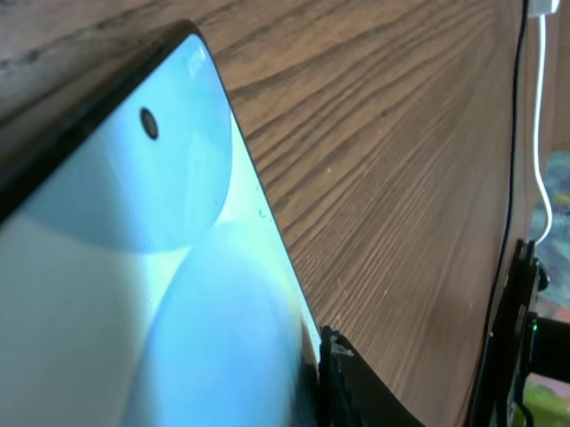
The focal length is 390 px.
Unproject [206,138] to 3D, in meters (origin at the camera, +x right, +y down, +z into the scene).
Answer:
(-0.016, -0.016, 0.080)

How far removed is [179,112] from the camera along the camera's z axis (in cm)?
7.4

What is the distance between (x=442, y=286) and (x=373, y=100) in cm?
15.1

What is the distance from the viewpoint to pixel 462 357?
316 mm

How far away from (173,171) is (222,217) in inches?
0.62

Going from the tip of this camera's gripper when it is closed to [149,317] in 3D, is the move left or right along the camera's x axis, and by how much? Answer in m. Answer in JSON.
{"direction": "left", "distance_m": 0.022}

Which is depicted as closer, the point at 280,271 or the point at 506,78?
the point at 280,271

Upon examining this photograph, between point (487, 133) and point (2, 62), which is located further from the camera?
point (487, 133)

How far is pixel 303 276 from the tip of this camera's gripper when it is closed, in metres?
0.030

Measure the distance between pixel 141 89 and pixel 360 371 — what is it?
0.211 ft

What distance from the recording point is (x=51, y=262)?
54 millimetres

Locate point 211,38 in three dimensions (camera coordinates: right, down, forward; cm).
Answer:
(-1.6, -3.9, 8.5)

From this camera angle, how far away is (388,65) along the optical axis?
0.508 ft

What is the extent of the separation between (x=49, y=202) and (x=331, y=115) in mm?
92

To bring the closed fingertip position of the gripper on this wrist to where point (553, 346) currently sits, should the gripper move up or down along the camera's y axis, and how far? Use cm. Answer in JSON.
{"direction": "down", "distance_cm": 9.7}

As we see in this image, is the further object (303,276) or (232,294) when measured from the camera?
(303,276)

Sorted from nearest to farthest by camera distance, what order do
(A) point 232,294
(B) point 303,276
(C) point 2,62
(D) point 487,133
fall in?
(C) point 2,62
(A) point 232,294
(B) point 303,276
(D) point 487,133

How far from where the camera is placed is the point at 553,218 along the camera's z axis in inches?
35.39

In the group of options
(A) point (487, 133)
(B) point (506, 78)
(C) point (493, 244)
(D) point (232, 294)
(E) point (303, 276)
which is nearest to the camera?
(D) point (232, 294)

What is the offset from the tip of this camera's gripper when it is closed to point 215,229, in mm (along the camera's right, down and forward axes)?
(-14, -31, -15)

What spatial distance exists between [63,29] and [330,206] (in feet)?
0.296

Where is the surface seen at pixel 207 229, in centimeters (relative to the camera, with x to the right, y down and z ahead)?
(-1.6, 0.3, 7.8)

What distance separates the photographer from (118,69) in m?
0.068

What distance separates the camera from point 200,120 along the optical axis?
0.079 metres

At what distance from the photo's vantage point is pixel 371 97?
0.146m

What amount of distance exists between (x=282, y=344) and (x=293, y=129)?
0.058 m

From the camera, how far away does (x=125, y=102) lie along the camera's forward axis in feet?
0.211
